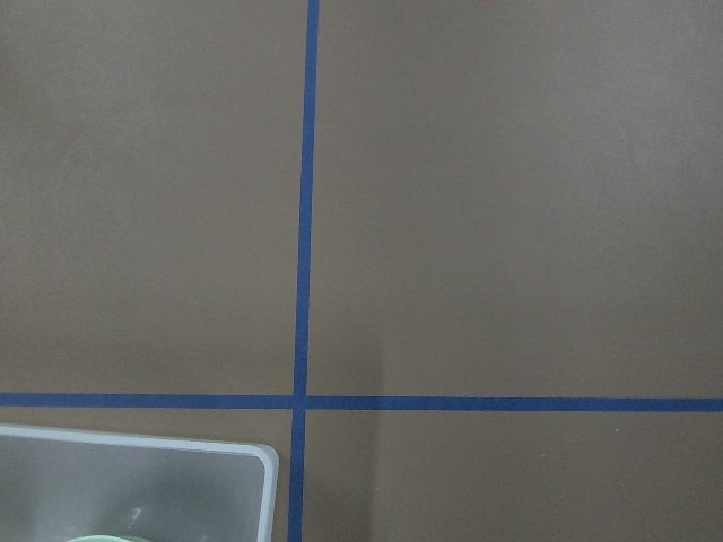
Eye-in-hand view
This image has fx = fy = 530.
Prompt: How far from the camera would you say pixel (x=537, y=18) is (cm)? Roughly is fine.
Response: 47 centimetres

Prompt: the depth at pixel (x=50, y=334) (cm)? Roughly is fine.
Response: 40 centimetres

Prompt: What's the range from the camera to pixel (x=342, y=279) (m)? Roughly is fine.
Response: 0.42 metres

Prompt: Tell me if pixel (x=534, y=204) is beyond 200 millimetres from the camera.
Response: yes

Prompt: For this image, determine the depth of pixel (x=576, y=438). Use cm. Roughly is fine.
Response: 39 centimetres

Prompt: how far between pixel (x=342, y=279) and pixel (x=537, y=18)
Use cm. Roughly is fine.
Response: 30 centimetres

